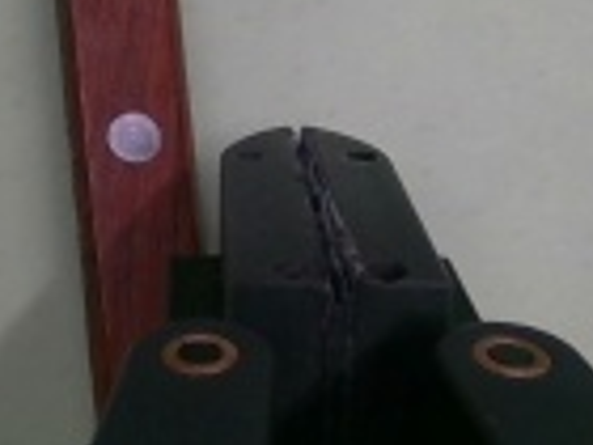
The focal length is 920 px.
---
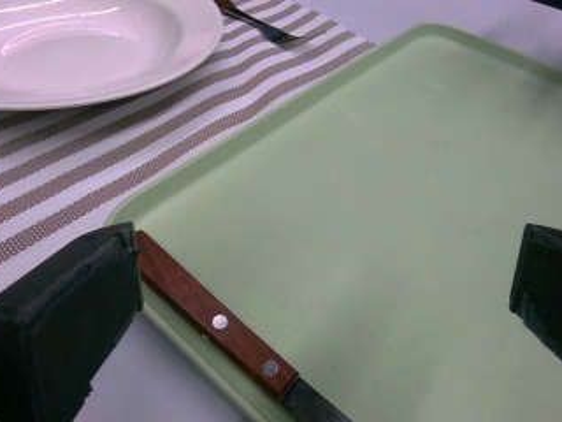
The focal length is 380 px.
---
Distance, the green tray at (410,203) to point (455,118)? 105 millimetres.
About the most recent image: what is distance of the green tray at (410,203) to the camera 227 millimetres.
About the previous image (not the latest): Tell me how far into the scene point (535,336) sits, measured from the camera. 76 millimetres.
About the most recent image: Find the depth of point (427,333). 176 millimetres.
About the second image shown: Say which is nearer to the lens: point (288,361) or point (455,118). Point (288,361).
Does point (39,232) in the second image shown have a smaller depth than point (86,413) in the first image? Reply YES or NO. NO.
